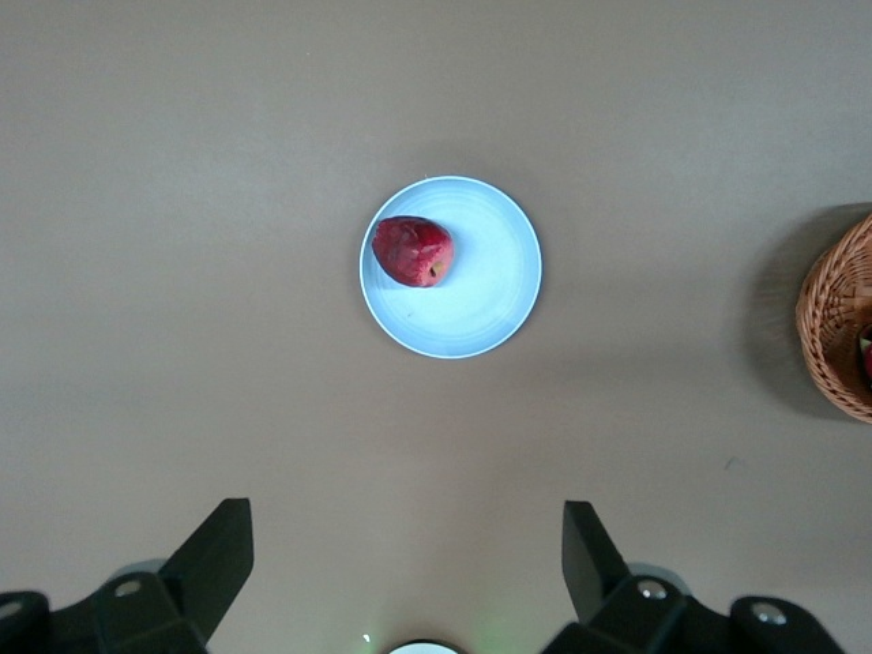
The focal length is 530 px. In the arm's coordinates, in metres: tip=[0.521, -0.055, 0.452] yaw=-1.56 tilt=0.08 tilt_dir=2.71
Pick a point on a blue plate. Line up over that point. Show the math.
Blue plate: pixel (458, 319)
Where the gripper would land: (445, 323)
Error right in the image ≈ 0.015 m
Error up in the image ≈ 0.005 m
Image right, in the arm's axes = (cos(yaw), sin(yaw)) = (cos(-1.56), sin(-1.56)) = (0.011, -1.000)
Image up, in the arm's axes = (-sin(yaw), cos(yaw)) = (1.000, 0.011)
Move = error right * image right + error up * image up = 0.015 * (0.011, -1.000) + 0.005 * (1.000, 0.011) = (0.005, -0.015) m
Goal = tip + move = (0.521, -0.055) + (0.005, -0.015) = (0.526, -0.070) m
Length of the move = sqrt(0.005^2 + (-0.015)^2) = 0.016 m
Lined up before the move (within 0.02 m)? 0.016 < 0.02, so yes
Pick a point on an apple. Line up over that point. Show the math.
Apple: pixel (413, 248)
Where the gripper would land: (445, 323)
Error right in the image ≈ -0.027 m
Error up in the image ≈ 0.086 m
Image right, in the arm's axes = (cos(yaw), sin(yaw)) = (cos(-1.56), sin(-1.56)) = (0.011, -1.000)
Image up, in the arm's axes = (-sin(yaw), cos(yaw)) = (1.000, 0.011)
Move = error right * image right + error up * image up = -0.027 * (0.011, -1.000) + 0.086 * (1.000, 0.011) = (0.086, 0.028) m
Goal = tip + move = (0.521, -0.055) + (0.086, 0.028) = (0.607, -0.027) m
Length of the move = sqrt(0.086^2 + 0.028^2) = 0.090 m
Lined up before the move (within 0.02 m)? 0.090 >= 0.02, so no
